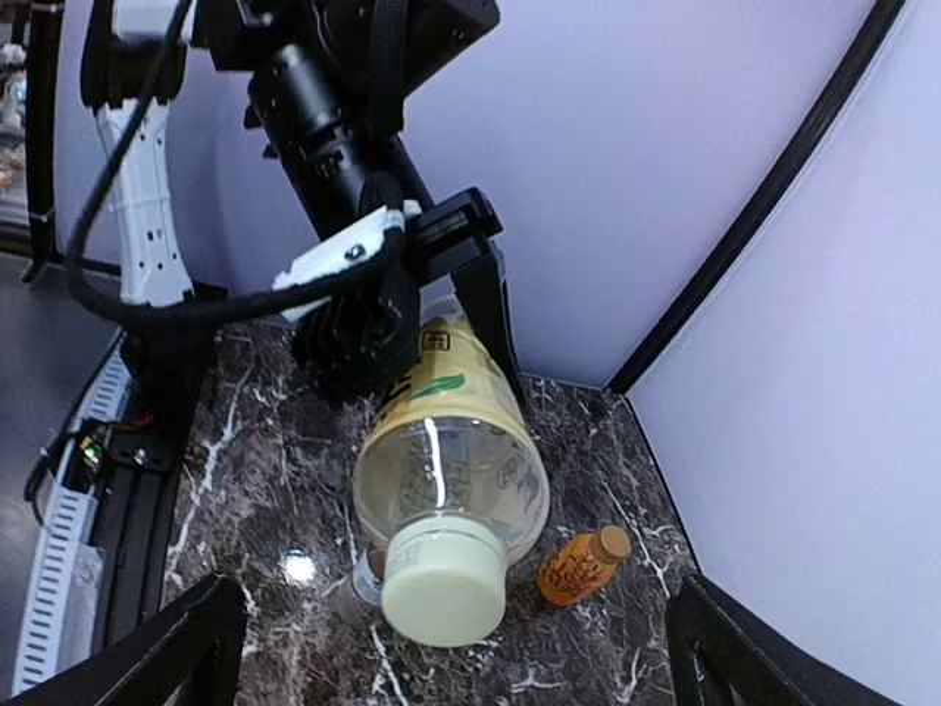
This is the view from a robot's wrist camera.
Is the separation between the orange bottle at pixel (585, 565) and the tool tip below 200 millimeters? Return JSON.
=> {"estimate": false}
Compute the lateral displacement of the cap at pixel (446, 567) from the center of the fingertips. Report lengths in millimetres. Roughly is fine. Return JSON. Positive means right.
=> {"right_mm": -3}
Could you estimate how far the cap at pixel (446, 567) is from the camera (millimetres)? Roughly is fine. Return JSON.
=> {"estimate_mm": 102}
